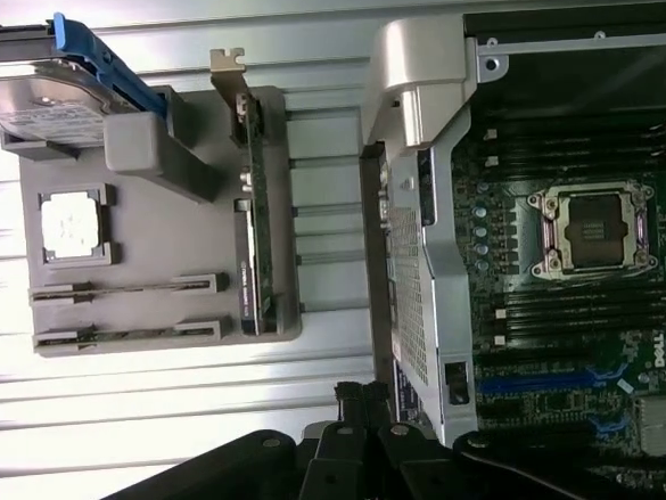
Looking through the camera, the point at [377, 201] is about 0.354 metres away.
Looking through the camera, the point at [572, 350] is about 0.353 metres away.
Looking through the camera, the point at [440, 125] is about 0.207 metres away.
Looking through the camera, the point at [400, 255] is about 0.288 metres away.
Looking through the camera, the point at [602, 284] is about 0.353 metres away.
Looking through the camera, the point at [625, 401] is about 0.355 metres away.
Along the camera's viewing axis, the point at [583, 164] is 0.353 metres out.
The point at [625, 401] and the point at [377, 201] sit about 0.259 metres from each other.
